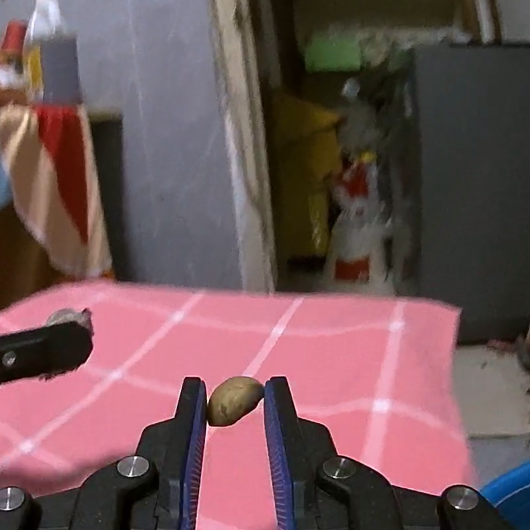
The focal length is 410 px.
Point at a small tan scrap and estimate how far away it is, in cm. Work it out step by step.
Position in the image: (233, 400)
Endpoints: (220, 383), (244, 417)
Size in the image = sqrt((244 - 220)^2 + (417 - 383)^2) = 42 px
True size ≈ 1.3 cm
Depth = focal length * true size / size in the image = 410 * 1.3 / 42 = 12.7 cm
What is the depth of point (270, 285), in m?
0.790
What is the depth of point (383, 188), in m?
1.478
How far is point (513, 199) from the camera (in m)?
0.858
